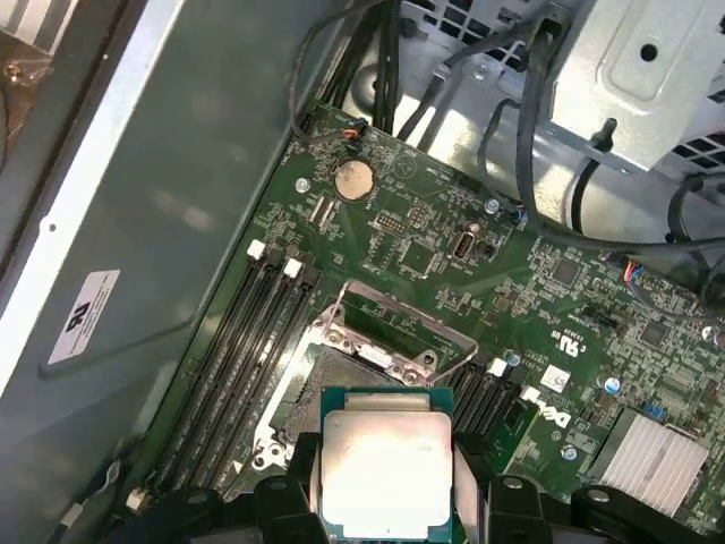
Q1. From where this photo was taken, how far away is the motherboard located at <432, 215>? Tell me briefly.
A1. Around 24.0 cm.

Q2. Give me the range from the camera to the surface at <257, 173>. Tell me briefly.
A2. Close to 22.4 cm.

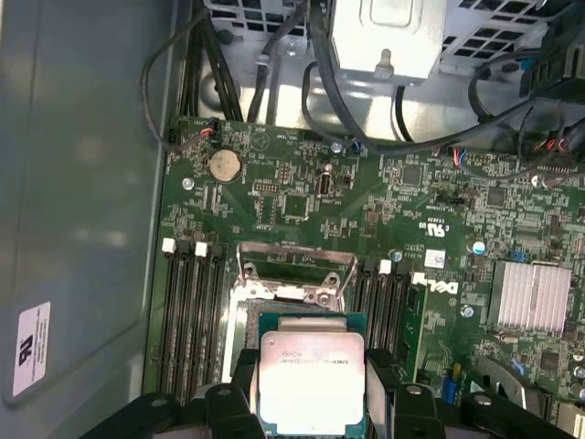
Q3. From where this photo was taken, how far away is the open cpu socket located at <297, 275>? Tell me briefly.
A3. Around 24.3 cm.

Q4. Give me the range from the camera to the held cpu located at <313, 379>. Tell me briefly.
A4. Close to 14.9 cm.

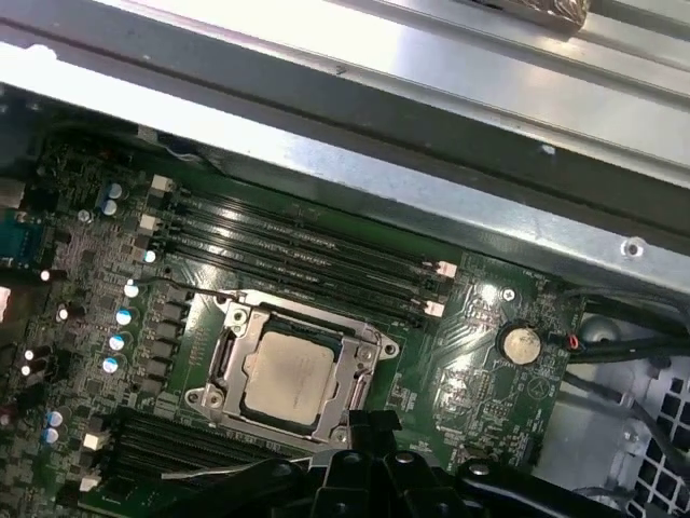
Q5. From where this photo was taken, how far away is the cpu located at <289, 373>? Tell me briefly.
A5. Around 22.6 cm.

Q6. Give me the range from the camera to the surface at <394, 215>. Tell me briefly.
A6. Close to 20.5 cm.

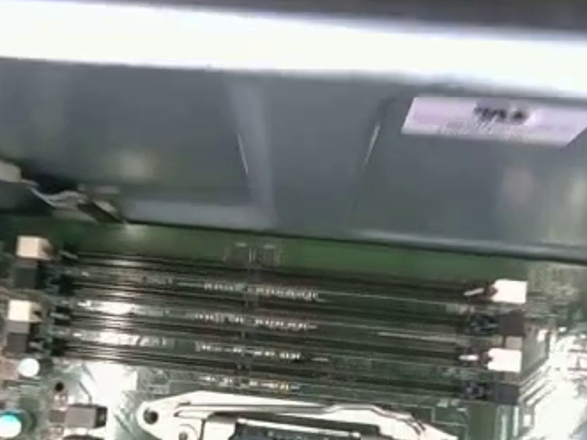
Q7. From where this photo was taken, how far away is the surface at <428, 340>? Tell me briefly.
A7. Around 22.7 cm.

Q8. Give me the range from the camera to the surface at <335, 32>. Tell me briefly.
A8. Close to 8.7 cm.

